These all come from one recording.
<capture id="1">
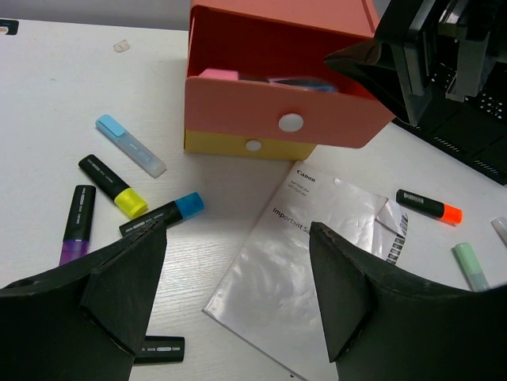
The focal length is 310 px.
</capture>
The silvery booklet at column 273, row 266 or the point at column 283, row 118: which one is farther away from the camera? the silvery booklet at column 273, row 266
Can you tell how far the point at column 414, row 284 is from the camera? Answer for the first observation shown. 2.9 in
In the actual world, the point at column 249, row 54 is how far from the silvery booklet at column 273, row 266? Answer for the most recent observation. 9.8 in
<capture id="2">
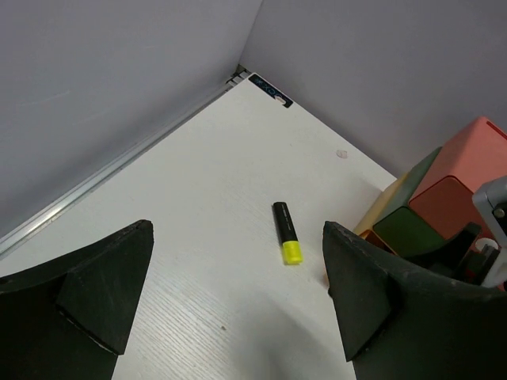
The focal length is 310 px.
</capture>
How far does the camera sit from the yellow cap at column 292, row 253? 18.4 in
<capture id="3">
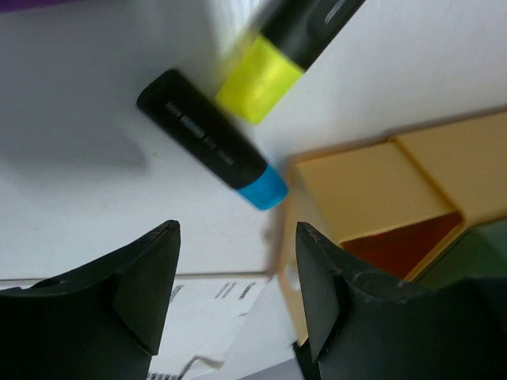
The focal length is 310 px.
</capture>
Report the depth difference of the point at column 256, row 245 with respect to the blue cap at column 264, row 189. 3.3 in
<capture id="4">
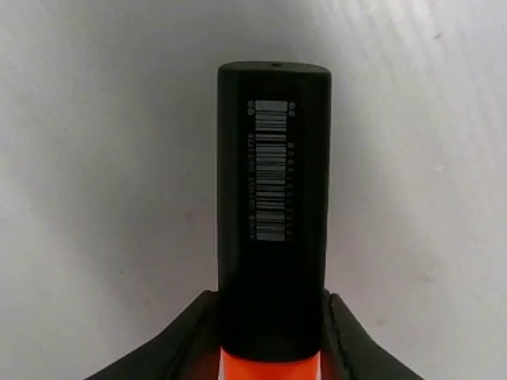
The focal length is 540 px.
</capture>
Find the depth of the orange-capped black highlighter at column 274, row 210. 5.1 in
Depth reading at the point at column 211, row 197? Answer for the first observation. 16.7 in
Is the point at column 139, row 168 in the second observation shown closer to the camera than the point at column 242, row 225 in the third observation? no
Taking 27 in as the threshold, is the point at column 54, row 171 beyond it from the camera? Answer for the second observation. no
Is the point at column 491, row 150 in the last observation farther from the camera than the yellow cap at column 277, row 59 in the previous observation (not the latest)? yes
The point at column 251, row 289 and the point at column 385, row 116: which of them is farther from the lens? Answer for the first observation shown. the point at column 251, row 289
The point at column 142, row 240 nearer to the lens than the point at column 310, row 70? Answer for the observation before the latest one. yes
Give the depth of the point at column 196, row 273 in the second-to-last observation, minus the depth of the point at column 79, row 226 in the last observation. 3.9 in
